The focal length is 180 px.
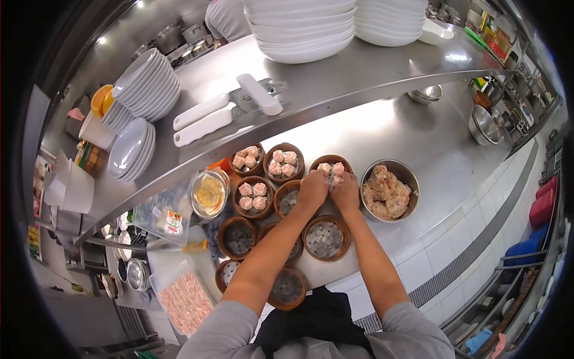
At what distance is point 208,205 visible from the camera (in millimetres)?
589

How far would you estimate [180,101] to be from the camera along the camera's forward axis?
28.1 cm

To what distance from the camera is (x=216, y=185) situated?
23.55 inches

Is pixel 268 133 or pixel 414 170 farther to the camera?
pixel 414 170

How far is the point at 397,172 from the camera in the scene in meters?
0.598

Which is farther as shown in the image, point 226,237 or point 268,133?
point 226,237

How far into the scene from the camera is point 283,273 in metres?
0.527

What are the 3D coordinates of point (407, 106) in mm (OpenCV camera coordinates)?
(544, -338, 724)

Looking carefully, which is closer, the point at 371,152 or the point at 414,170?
the point at 414,170

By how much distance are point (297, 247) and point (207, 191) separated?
1.198 ft

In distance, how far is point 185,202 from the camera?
0.581m

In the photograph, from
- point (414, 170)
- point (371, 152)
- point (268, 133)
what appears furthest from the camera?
point (371, 152)

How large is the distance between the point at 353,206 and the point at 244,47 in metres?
0.475

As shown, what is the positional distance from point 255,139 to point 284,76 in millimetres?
112

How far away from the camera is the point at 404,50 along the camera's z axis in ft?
0.817

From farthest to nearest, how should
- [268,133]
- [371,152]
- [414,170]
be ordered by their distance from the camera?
[371,152] → [414,170] → [268,133]

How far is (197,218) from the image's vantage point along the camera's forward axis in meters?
0.632

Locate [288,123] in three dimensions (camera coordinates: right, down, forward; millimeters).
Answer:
(-9, -71, 244)

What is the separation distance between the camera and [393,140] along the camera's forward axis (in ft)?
2.322

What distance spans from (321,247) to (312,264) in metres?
0.102

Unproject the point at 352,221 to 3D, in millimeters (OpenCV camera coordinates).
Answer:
(148, 119, 457)

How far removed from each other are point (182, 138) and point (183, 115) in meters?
0.035

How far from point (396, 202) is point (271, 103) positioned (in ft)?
1.638
